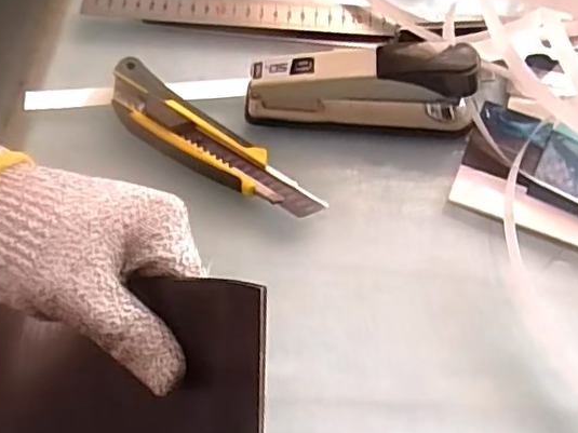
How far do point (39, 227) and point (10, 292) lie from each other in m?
0.028

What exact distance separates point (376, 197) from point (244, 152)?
0.090 m

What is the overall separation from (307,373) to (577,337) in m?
0.165

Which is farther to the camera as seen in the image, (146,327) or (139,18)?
(139,18)

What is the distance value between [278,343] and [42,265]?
0.163m

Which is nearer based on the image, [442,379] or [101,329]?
[101,329]

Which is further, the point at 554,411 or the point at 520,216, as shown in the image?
the point at 520,216

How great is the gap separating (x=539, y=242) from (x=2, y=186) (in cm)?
30.5

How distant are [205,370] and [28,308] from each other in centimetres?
7.4

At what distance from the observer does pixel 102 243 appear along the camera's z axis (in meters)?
0.254

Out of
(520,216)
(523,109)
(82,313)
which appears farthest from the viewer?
(523,109)

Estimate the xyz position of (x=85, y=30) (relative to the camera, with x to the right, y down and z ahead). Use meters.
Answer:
(-0.144, -0.132, 0.466)

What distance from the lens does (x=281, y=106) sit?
0.423 metres

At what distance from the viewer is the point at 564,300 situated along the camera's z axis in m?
0.383

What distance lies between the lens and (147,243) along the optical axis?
258mm

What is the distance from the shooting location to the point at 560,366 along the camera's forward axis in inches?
14.35

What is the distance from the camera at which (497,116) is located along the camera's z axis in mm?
432

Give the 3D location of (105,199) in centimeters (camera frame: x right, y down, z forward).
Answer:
(-7.3, -0.7, 25.9)

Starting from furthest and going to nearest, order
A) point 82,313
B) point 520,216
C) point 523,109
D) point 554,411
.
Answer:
point 523,109, point 520,216, point 554,411, point 82,313

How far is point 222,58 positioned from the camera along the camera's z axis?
456mm

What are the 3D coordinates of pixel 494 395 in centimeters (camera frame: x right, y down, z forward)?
(11.9, 10.4, 35.7)

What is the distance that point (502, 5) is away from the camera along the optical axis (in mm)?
464

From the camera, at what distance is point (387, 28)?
470 mm
